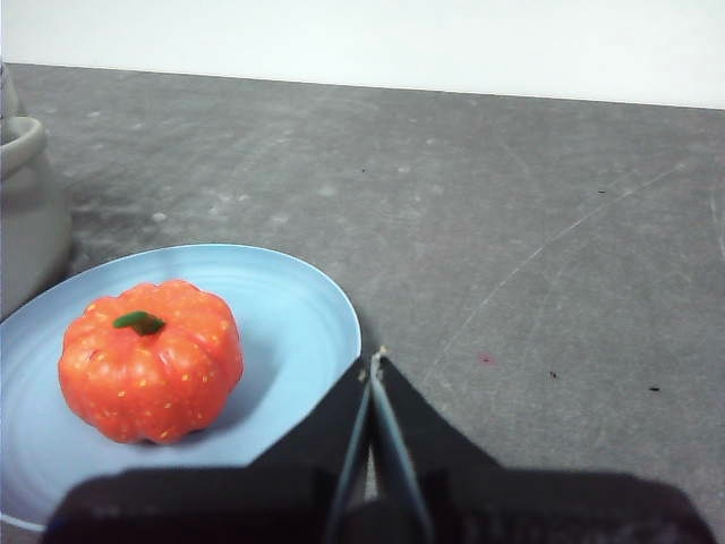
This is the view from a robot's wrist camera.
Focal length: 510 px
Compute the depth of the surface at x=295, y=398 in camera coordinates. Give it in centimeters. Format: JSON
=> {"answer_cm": 26.9}
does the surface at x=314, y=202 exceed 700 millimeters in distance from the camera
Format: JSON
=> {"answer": false}
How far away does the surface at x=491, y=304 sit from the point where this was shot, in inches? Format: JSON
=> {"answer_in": 13.2}
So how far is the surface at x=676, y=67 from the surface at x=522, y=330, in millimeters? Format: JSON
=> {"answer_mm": 522}
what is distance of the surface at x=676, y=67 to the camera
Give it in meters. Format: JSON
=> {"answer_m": 0.639}
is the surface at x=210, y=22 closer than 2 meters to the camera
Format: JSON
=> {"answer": true}
